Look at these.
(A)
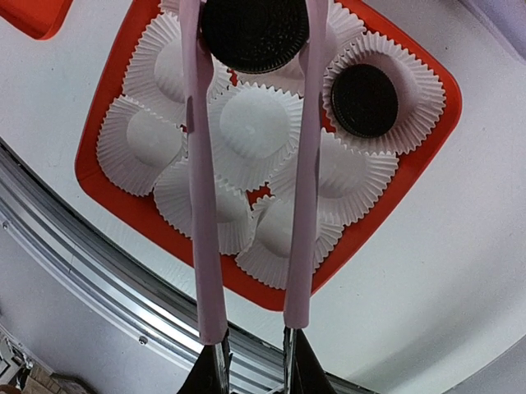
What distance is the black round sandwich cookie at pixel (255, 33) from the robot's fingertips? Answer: Distance is 4.7 inches.
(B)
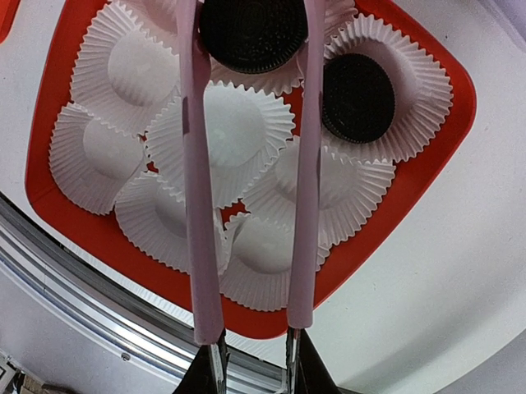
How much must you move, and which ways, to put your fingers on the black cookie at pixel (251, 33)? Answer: Should be 0.0 inches to the left, 4.1 inches up and 2.4 inches forward.
